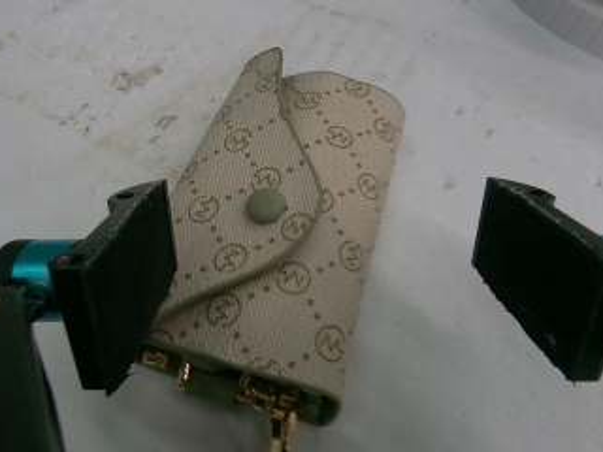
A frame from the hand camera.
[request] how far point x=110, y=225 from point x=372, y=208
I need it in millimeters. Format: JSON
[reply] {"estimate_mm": 72}
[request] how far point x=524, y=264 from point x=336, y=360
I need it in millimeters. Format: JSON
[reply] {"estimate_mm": 47}
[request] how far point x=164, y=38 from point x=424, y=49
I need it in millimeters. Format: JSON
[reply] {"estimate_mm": 118}
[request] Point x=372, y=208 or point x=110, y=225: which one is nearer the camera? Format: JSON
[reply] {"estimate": "point x=110, y=225"}
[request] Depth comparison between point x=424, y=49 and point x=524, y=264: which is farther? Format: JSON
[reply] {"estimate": "point x=424, y=49"}
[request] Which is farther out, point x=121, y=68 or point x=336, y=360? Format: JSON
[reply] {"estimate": "point x=121, y=68"}
